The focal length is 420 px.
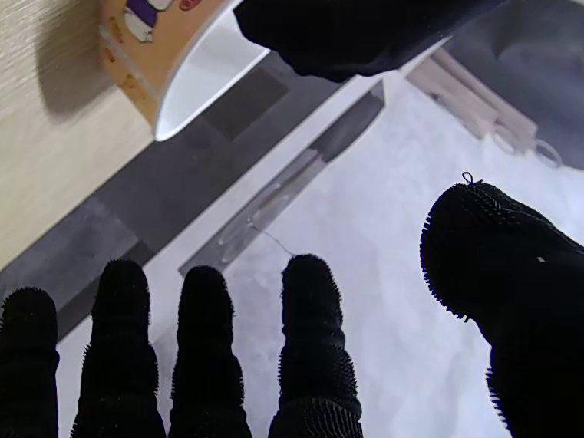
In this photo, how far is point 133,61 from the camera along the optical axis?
185 mm

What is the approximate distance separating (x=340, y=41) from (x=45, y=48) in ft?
0.441

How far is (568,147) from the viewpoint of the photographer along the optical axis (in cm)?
78.5

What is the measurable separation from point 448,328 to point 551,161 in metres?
0.393

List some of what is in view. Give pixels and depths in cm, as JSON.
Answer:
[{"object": "container", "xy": [174, 14], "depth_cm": 16.4}]

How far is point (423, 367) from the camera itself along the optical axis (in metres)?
0.491

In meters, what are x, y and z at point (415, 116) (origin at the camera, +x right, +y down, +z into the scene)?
(0.174, -0.149, 0.640)

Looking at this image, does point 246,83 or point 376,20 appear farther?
point 246,83

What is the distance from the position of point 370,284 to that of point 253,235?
0.482ft

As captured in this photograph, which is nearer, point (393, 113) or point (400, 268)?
point (400, 268)

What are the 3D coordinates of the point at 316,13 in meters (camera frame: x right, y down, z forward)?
(0.011, -0.097, 0.199)

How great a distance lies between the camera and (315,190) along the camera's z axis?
0.525 meters

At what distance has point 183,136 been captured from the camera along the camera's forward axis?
48.4cm

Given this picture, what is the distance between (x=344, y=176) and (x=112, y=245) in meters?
0.297

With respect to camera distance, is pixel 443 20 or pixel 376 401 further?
pixel 376 401

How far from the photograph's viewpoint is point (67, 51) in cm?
18.8

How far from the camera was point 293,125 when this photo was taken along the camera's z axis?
54.9 cm

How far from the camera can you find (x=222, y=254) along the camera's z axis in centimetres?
45.4
